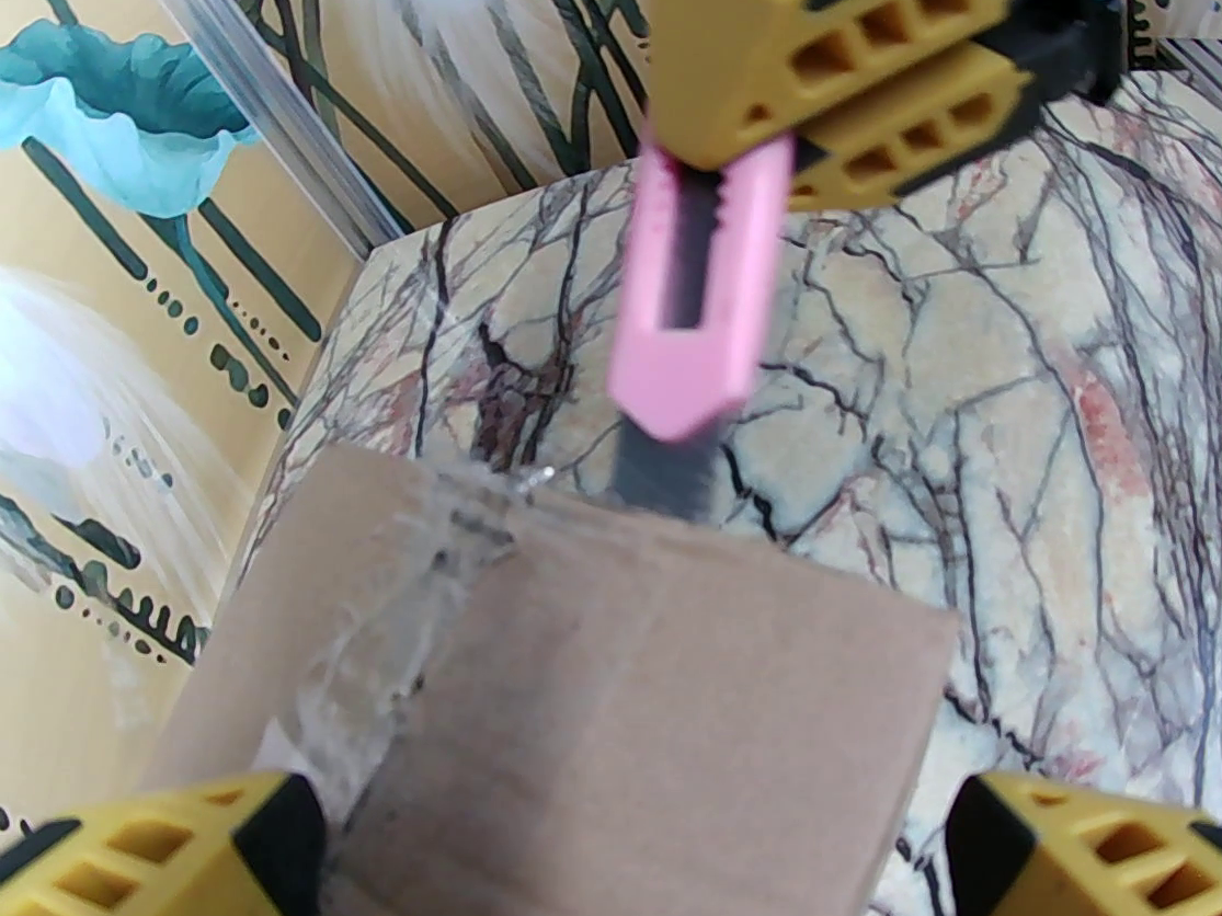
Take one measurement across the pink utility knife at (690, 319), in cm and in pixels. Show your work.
Actual span ≈ 2.4 cm
Endpoints: (619, 308), (768, 331)
Span in the image = √((768 - 619)² + (331 - 308)²) = 151 px
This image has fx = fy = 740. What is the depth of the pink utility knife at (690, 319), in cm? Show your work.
Distance = focal length · actual span / span in the image = 740 · 2.4 / 151 = 11.8 cm
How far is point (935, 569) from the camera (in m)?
0.256
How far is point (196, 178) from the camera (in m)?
0.452
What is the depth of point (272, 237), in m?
0.529
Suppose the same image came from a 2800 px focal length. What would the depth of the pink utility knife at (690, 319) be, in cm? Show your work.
Distance = focal length · actual span / span in the image = 2800 · 2.4 / 151 = 44.5 cm
